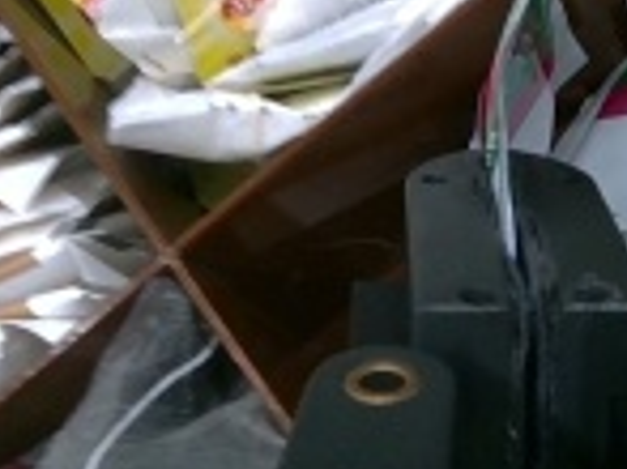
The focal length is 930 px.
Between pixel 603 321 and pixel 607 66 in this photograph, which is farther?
pixel 607 66

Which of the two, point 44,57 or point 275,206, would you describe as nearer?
point 275,206

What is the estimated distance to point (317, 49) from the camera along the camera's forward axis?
13.4 centimetres

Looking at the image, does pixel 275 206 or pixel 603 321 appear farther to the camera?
pixel 275 206

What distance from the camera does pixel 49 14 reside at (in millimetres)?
185

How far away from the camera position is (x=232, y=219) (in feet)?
0.42

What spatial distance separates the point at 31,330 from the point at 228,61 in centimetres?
4.9

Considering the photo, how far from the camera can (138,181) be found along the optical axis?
0.453 feet

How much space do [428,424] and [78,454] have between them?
66 millimetres

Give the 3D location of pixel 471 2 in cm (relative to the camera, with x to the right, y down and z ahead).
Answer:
(2.2, -3.2, 12.5)

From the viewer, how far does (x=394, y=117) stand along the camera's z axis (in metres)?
0.13

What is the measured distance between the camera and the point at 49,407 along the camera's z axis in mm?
128

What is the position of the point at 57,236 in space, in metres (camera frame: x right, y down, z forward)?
(-0.035, 0.000, 0.135)

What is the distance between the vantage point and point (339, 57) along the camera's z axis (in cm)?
13.4

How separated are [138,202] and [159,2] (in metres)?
0.04

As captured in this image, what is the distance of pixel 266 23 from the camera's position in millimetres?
145
